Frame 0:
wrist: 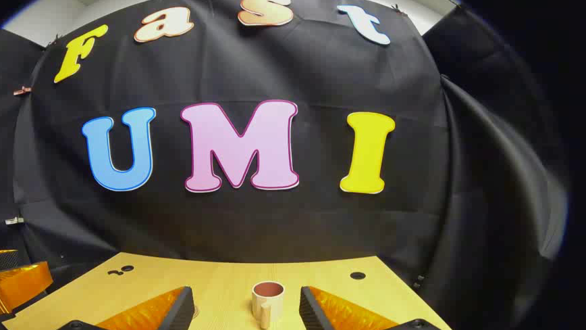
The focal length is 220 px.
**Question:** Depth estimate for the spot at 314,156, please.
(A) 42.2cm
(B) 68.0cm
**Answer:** B

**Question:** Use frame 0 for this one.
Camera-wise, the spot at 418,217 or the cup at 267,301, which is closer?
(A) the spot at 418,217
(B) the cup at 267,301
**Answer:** B

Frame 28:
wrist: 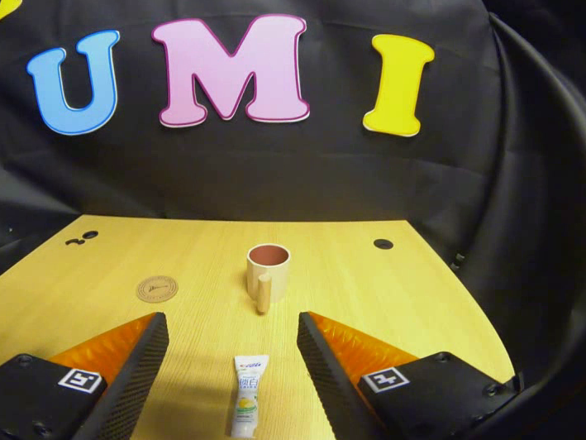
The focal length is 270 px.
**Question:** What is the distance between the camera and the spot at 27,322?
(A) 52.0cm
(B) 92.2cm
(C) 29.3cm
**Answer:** C

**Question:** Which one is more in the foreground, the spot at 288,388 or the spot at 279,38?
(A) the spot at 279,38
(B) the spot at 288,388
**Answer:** B

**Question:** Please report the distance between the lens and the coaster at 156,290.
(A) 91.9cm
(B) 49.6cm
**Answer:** B

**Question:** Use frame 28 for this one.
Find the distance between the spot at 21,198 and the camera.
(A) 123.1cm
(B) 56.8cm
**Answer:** B

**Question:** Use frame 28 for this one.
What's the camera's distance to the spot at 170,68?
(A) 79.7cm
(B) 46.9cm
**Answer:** B

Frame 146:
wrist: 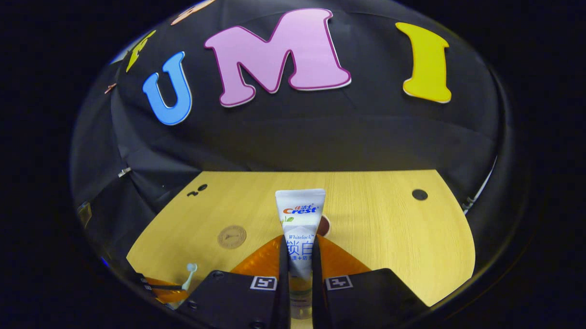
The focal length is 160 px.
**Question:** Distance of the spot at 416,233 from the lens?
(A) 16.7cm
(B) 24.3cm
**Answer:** B

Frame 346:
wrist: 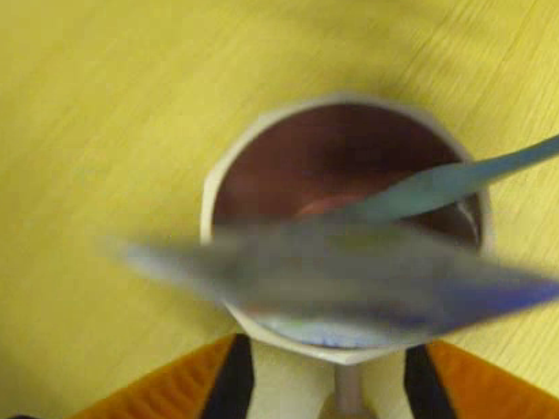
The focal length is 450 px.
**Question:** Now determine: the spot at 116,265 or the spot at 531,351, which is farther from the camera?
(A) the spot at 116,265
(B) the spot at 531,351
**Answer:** A

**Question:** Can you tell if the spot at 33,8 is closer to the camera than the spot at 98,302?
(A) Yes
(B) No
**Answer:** B

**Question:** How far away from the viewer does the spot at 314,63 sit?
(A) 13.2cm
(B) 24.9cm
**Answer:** B

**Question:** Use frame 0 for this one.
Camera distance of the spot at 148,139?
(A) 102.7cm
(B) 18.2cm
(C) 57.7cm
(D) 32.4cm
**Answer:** C

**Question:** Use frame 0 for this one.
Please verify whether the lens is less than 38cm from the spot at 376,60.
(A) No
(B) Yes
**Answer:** A

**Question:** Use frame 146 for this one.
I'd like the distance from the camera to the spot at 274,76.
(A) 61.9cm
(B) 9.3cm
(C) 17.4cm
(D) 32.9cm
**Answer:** D

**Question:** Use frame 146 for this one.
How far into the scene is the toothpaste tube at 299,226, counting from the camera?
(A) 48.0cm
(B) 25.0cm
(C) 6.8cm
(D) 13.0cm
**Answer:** D

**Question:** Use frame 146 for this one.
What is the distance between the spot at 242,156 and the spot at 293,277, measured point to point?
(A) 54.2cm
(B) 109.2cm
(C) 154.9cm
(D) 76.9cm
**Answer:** A

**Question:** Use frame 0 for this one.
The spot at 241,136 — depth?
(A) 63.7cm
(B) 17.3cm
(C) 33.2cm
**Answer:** A

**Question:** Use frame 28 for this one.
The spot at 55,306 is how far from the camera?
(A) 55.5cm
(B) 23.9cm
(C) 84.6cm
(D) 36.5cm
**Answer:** D

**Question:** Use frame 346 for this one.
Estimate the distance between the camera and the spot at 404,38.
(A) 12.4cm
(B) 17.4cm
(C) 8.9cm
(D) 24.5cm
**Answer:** D

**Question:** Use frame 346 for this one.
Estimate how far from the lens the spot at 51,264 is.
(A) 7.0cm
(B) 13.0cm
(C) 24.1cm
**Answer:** C

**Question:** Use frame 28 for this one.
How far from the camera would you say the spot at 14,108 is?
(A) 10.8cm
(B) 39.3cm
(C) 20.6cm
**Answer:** B

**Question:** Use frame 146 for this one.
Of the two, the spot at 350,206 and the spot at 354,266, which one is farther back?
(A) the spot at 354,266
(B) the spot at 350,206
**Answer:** B

